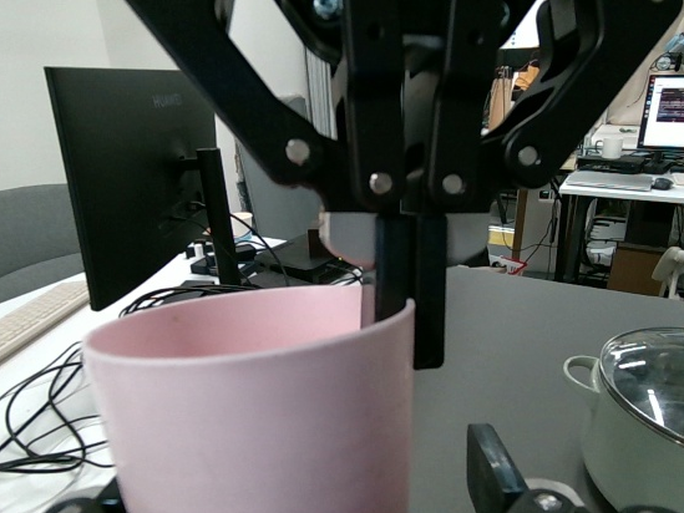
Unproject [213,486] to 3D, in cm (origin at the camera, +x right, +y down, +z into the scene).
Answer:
(-2.4, 4.2, 8.8)

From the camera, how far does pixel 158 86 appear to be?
2.670ft

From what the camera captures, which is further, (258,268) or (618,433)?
(258,268)

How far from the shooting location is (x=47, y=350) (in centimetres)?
87.7

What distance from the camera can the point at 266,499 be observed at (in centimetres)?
8.9

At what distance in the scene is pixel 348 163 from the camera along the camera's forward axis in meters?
0.112

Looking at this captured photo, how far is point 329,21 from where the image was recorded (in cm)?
10.7

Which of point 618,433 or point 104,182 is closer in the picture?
point 618,433

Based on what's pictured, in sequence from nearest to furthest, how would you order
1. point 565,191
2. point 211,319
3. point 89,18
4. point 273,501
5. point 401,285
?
point 273,501 → point 401,285 → point 211,319 → point 565,191 → point 89,18

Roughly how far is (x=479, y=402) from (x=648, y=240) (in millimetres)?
2451

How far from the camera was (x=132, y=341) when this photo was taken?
0.124 metres

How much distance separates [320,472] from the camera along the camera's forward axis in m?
0.091

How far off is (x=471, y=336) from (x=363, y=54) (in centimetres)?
79.8

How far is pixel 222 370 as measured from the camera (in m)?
0.082

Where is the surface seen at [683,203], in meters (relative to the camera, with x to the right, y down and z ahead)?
(1.279, -0.199, 1.757)

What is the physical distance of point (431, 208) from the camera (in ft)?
0.385

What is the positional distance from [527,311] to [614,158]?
5.453 feet

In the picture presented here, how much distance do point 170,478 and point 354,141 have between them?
0.078m

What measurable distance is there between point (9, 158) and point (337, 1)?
241.2 centimetres

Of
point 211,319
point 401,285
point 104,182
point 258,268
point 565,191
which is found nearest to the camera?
point 401,285

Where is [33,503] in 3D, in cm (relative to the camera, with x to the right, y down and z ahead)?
(-35.3, 28.3, 55.0)

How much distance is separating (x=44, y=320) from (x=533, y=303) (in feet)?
3.175

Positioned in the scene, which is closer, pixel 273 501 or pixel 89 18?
pixel 273 501
